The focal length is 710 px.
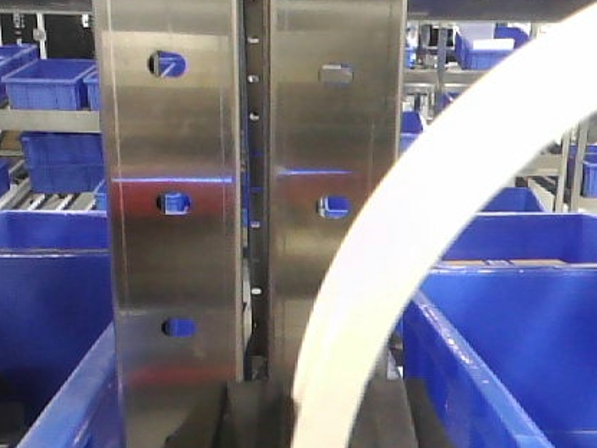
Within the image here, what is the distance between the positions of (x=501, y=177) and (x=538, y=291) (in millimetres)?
611

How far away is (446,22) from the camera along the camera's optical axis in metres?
1.035

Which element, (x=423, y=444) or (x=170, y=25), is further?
(x=170, y=25)

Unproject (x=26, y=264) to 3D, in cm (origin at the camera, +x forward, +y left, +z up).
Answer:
(67.6, 25.6, -3.8)

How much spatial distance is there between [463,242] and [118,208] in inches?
36.82

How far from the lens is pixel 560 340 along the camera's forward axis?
0.678 metres

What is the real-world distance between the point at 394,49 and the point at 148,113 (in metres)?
0.090

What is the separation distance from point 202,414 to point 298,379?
19 mm

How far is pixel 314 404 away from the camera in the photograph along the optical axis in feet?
0.321

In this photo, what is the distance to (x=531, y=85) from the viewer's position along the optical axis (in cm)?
9.6

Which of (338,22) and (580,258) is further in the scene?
(580,258)

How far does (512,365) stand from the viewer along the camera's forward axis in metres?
0.682

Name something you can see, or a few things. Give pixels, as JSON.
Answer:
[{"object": "steel post", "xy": [259, 156]}, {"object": "white curved band", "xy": [432, 183]}]

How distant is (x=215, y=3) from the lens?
0.240m

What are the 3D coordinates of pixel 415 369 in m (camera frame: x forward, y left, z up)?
(0.575, -0.094, -0.117)

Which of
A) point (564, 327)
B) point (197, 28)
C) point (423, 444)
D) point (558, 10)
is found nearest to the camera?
point (423, 444)

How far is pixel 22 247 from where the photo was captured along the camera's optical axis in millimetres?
1120

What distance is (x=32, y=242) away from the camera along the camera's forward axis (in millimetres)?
1117
